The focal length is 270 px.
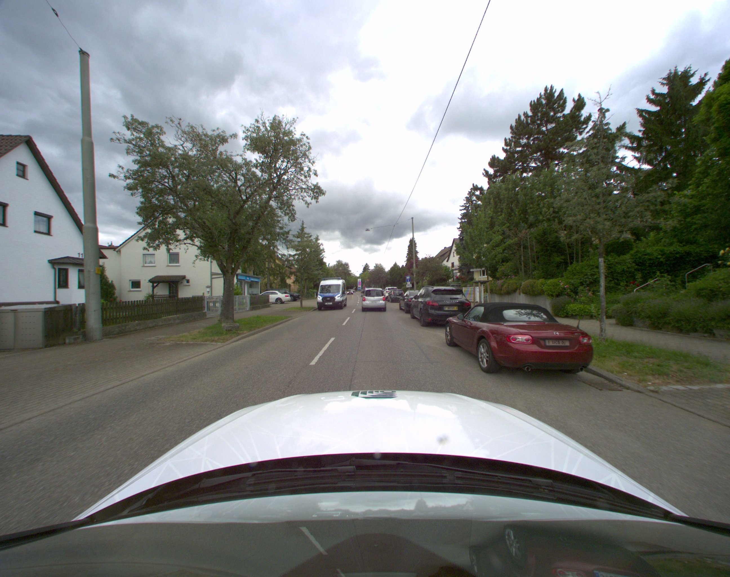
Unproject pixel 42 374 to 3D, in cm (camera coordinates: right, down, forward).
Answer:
(-635, 168, 530)

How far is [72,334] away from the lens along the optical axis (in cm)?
839

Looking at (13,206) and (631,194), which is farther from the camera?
(13,206)

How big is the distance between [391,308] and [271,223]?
1070 cm

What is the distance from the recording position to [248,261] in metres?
13.4

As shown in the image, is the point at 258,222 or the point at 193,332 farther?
the point at 258,222

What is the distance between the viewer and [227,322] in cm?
1152

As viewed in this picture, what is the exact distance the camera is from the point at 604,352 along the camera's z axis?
5.81m

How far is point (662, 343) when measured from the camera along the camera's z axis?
21.3ft

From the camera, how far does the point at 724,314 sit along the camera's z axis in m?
6.48

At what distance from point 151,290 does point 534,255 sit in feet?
111

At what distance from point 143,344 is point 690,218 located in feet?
67.8

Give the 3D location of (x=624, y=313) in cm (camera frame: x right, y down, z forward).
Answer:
(839, 87, 899)

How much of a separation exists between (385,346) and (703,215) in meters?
13.0

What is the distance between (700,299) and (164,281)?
3471cm

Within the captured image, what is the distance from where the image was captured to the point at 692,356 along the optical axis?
4.99 metres

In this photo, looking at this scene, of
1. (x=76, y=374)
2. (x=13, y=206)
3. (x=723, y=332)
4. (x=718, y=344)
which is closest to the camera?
(x=76, y=374)

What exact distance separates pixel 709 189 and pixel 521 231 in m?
7.32

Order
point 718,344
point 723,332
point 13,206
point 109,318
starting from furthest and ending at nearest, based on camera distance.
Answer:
point 13,206, point 109,318, point 723,332, point 718,344

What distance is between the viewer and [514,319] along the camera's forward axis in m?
5.05

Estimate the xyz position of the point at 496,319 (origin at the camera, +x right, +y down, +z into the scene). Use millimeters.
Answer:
(2234, 569, 4833)

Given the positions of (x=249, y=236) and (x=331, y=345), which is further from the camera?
(x=249, y=236)

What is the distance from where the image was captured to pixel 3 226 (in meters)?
13.5
